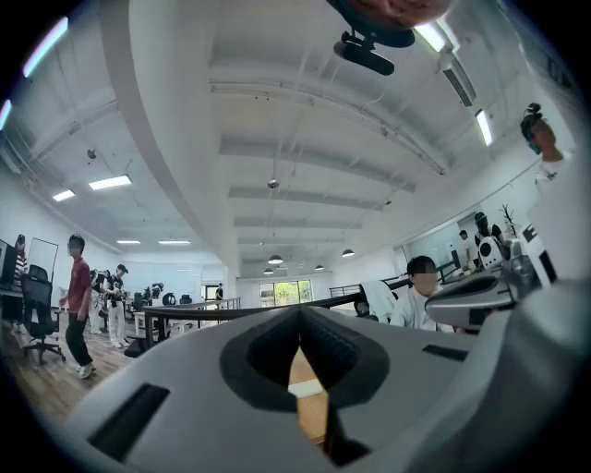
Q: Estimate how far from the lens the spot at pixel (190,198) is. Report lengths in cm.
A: around 148.8 centimetres
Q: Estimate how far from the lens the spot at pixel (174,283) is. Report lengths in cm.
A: around 375.1 centimetres
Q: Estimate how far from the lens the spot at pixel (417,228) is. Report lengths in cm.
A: around 377.1 centimetres
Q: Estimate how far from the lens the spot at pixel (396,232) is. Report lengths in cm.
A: around 448.3 centimetres
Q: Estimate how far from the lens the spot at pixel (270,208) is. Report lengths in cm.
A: around 417.3 centimetres
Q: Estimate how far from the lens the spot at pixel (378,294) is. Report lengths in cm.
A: around 115.3 centimetres
